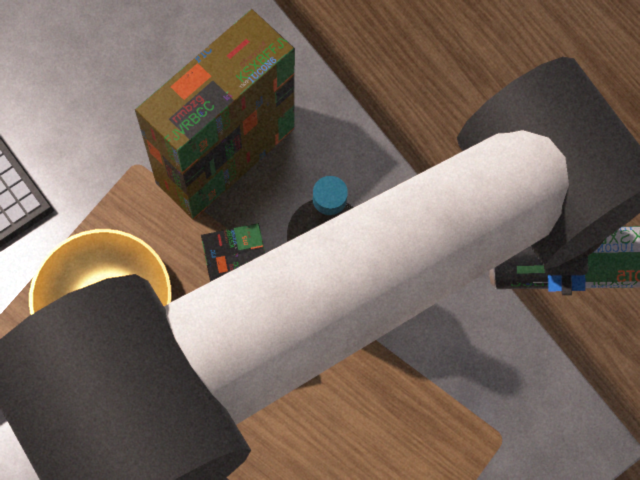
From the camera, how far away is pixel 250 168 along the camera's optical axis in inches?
55.46

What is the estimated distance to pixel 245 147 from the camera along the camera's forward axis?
1343 millimetres

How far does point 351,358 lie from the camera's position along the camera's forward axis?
1.344 m

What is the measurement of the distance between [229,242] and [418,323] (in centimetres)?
22.5

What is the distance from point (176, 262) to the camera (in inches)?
54.08

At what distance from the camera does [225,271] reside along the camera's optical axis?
1.297 metres

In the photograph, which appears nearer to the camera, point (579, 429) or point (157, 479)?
point (157, 479)

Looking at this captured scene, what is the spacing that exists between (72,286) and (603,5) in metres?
1.421

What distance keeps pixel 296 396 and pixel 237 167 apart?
0.843ft

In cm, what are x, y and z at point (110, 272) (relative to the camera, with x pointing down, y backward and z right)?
(3.5, -136.4, -22.8)

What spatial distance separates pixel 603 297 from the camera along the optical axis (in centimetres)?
222.6

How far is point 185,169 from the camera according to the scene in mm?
1252

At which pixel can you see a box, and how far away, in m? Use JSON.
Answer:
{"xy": [220, 113], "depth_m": 1.213}

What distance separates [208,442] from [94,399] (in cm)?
6.0

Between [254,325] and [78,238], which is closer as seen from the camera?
[254,325]

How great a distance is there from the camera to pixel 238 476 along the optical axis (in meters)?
1.302

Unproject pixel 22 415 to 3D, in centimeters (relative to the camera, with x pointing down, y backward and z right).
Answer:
(8.9, -63.5, -15.0)

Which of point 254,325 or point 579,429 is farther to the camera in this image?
point 579,429
